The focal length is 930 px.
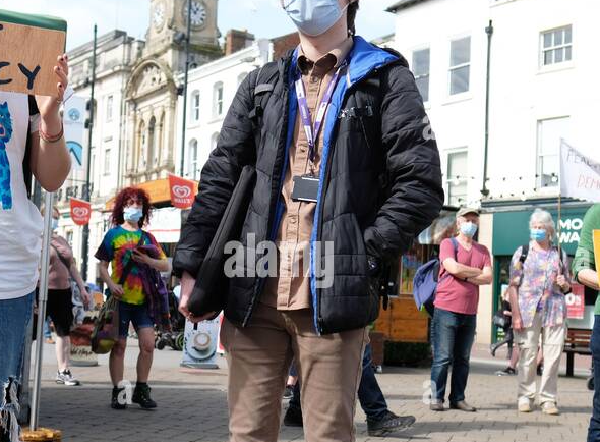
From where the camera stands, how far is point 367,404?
7.76 meters

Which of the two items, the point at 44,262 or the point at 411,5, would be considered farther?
the point at 411,5

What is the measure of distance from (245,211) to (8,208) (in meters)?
0.76

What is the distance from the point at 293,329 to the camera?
120 inches

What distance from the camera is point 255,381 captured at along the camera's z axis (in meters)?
3.04

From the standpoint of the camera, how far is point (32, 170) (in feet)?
9.85

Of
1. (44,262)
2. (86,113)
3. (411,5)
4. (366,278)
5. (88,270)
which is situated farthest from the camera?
(88,270)

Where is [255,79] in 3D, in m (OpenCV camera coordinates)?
(-0.15, -0.48, 3.30)

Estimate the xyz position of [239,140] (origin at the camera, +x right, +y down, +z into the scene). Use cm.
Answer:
(-21, -27, 324)

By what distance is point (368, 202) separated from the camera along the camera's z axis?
3082 mm

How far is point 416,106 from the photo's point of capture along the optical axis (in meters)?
3.09

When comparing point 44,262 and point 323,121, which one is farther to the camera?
point 44,262

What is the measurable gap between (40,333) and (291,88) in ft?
11.5

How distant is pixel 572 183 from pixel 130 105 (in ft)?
150

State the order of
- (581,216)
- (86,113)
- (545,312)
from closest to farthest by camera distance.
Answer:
(86,113) < (545,312) < (581,216)

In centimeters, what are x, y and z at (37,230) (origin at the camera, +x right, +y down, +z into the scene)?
(-82, 3, 291)

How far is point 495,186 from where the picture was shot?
1156 inches

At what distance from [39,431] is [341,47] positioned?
407cm

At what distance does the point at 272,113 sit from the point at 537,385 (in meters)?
7.88

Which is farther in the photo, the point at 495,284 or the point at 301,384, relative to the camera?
the point at 495,284

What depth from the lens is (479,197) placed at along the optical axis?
29.6 m

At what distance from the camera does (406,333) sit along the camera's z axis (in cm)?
1559

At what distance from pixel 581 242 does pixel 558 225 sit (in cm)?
1804
